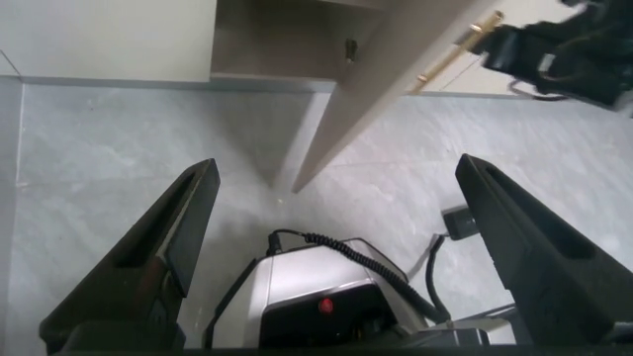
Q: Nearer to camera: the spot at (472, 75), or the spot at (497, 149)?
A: spot at (472, 75)
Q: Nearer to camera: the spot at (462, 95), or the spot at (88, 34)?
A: spot at (88, 34)
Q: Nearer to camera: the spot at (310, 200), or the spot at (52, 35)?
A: spot at (52, 35)
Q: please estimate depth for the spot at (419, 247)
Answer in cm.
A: 103.2
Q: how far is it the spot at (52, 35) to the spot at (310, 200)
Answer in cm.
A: 66.6
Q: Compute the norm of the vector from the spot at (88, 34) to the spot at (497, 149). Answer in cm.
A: 136.9
